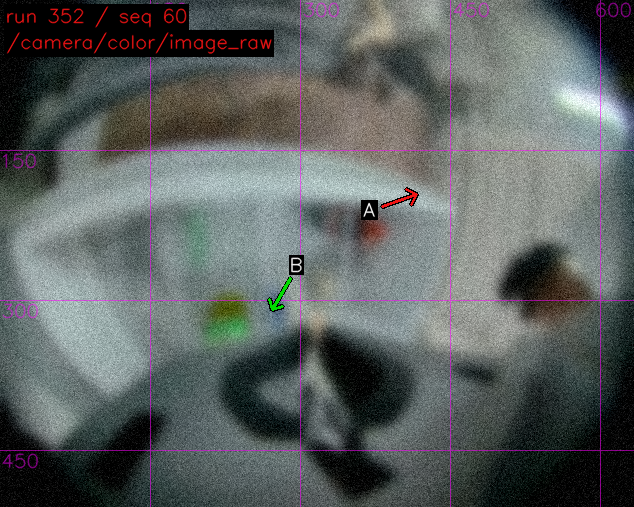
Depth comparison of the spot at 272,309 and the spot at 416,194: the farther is the spot at 272,309.
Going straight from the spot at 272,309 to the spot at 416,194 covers 474 millimeters.
